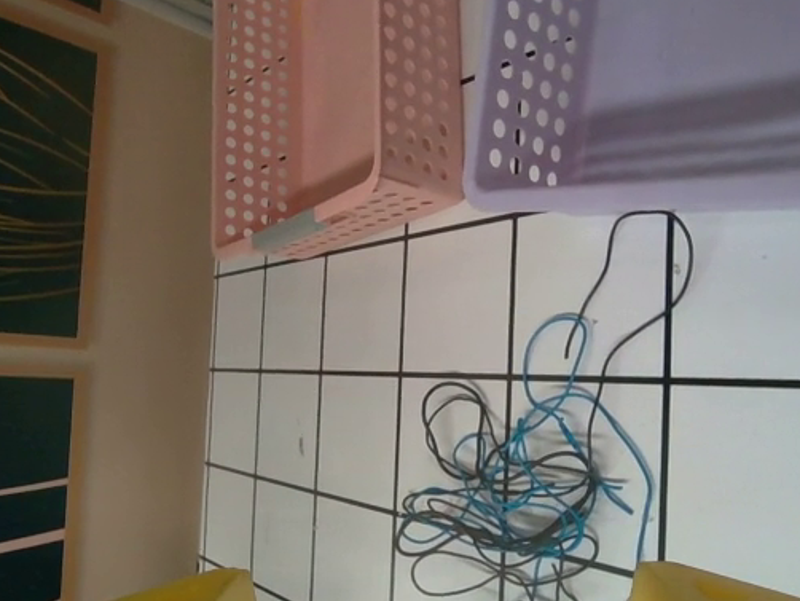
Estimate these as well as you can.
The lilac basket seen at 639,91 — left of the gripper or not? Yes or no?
No
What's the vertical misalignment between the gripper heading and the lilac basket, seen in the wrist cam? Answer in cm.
5.4 up
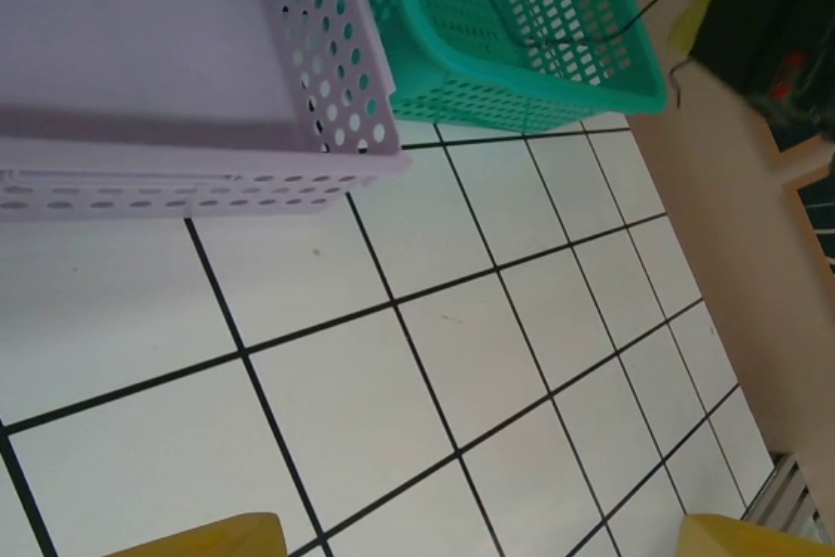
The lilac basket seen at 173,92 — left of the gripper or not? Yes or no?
Yes
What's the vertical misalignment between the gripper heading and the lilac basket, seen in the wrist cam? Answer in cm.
4.7 up
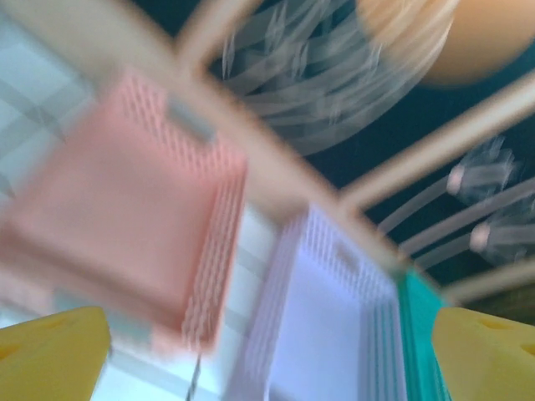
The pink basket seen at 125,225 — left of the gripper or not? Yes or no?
Yes
